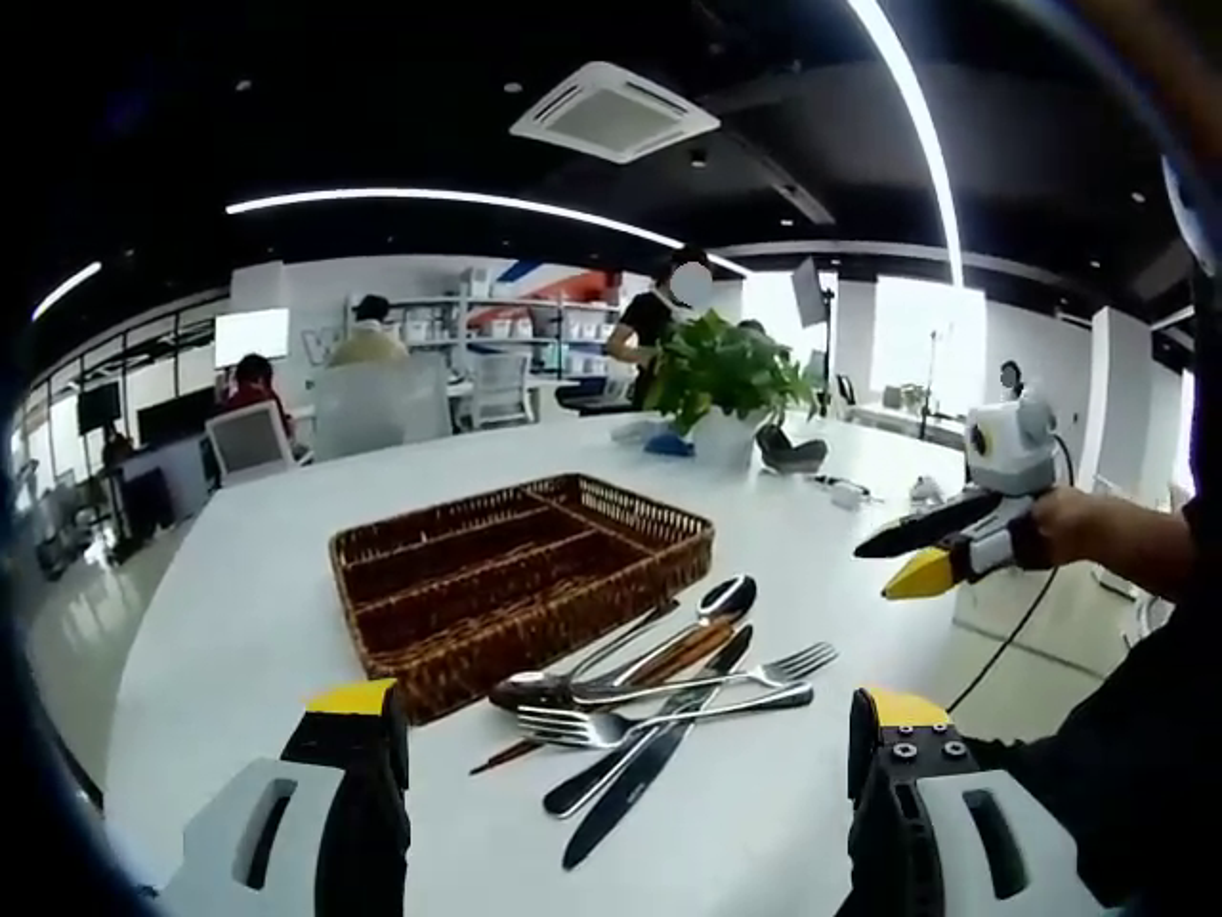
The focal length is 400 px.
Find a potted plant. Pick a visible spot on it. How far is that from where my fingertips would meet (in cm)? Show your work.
Where the fingertips would meet: pixel (624, 647), depth ≈ 12.4 cm
Potted plant: pixel (722, 377), depth ≈ 71.9 cm
Forward = object depth − fingertip depth = 71.9 − 12.4 = 59.5 cm
Right of the fingertips ≈ 17.0 cm
Down from the fingertips ≈ -26.3 cm
Distance = √(forward² + right² + down²) = √(59.5² + 17.0² + (-26.3)²) = 67.2 cm
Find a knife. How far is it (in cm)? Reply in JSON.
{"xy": [652, 753], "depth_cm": 20.1}
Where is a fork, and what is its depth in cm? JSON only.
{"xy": [795, 667], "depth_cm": 27.1}
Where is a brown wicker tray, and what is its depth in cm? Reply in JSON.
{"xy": [464, 593], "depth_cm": 29.8}
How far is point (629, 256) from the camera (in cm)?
453.4
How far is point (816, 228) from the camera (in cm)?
333.5
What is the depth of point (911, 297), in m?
3.27
